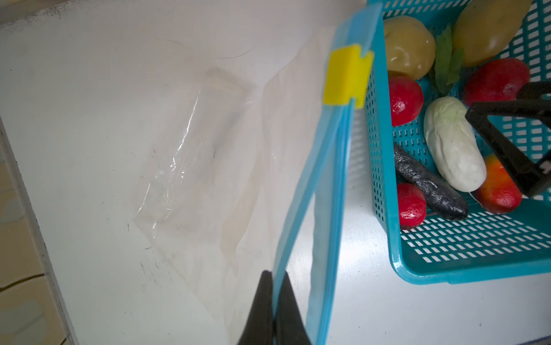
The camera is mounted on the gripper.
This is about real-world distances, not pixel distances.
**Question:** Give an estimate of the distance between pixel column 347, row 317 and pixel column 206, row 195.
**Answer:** Estimated: 30.8 centimetres.

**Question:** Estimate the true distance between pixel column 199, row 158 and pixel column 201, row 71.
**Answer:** roughly 12.8 centimetres

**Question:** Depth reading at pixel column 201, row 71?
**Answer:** The camera is 30.2 centimetres from pixel column 201, row 71.

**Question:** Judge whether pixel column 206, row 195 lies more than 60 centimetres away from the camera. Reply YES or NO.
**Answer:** NO.

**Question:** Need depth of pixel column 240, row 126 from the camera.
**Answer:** It's about 30.6 centimetres away.

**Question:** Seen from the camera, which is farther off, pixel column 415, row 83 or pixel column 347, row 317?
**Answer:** It would be pixel column 347, row 317.

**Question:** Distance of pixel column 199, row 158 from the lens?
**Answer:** I'd say 31.0 centimetres.

